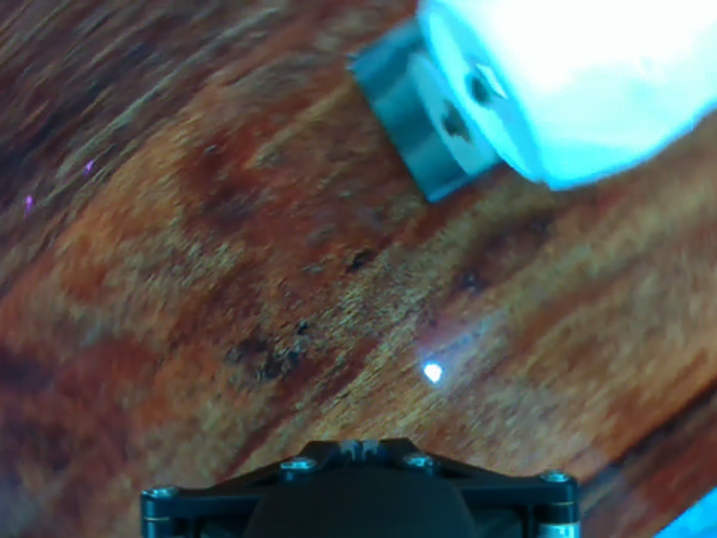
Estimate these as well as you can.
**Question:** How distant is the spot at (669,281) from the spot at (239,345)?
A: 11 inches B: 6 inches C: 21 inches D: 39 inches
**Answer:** A

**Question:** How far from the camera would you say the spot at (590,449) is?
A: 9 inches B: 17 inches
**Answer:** B

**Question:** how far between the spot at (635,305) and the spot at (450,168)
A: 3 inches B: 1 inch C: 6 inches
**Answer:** C

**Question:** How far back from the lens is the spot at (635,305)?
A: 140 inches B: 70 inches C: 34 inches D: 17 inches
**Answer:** D

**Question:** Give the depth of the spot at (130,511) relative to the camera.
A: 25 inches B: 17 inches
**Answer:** B

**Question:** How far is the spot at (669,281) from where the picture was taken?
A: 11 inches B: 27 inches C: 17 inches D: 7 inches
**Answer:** C

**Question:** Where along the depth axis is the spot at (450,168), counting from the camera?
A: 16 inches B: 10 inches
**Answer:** A

